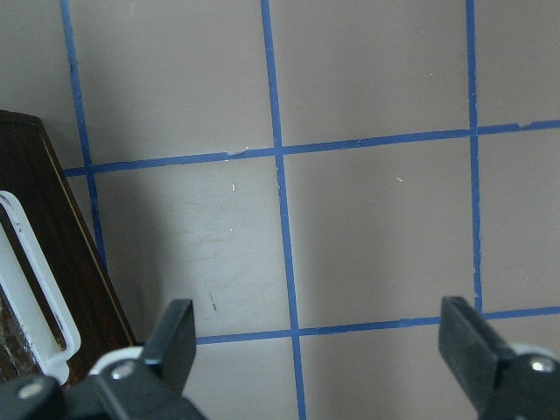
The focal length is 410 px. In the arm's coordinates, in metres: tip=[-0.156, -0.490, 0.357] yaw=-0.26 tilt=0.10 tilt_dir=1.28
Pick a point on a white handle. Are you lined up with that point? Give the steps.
White handle: pixel (51, 359)
Spot straight below the gripper: (302, 209)
Offset right in the image ≈ -0.225 m
Offset up in the image ≈ -0.112 m
Image right, in the arm's axes = (cos(yaw), sin(yaw)) = (cos(-0.26), sin(-0.26)) = (0.966, -0.257)
Image up, in the arm's axes = (-sin(yaw), cos(yaw)) = (0.257, 0.966)
Move = offset right · image right + offset up · image up = -0.225 · (0.966, -0.257) + (-0.112) · (0.257, 0.966) = (-0.246, -0.050) m
Goal = tip + move = (-0.156, -0.490) + (-0.246, -0.050) = (-0.402, -0.540) m
Distance to move = √((-0.246)² + (-0.050)²) = 0.251 m
Lined up (within 0.02 m)? 0.251 ≥ 0.02, so no
